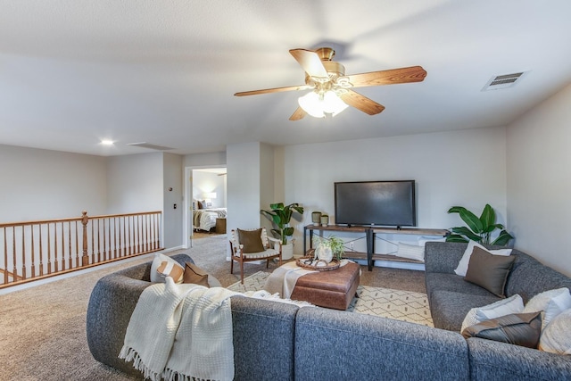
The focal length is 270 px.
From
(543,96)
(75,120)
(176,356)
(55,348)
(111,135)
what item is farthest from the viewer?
(111,135)

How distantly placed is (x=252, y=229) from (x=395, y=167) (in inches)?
112

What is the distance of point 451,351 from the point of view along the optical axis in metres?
1.09

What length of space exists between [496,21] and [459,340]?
177cm

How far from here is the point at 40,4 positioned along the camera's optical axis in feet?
4.59

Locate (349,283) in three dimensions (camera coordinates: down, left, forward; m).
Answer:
(0.99, -0.68, 2.88)

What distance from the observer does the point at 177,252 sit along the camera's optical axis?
20.5 ft

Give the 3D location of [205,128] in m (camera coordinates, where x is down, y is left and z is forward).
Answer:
(-0.94, 1.20, 4.04)

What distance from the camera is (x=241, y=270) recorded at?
13.3 feet

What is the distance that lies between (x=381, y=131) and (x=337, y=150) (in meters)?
1.02

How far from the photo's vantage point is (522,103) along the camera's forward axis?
3.03m

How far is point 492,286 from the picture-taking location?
2436 mm

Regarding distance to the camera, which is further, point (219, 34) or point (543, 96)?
point (543, 96)

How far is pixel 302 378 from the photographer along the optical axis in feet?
4.27

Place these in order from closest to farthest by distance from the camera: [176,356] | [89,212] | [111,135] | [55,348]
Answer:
[176,356]
[55,348]
[111,135]
[89,212]

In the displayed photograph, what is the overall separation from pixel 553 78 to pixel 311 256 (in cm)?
303

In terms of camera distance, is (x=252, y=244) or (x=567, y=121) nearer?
(x=567, y=121)

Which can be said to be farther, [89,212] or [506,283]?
[89,212]

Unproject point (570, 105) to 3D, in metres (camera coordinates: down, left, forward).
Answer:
(-0.78, -2.64, 2.49)

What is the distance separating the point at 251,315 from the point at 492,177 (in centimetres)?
450

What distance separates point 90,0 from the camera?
138 centimetres

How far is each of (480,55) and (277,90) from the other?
1.51 meters

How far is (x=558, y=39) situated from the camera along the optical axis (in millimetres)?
1783
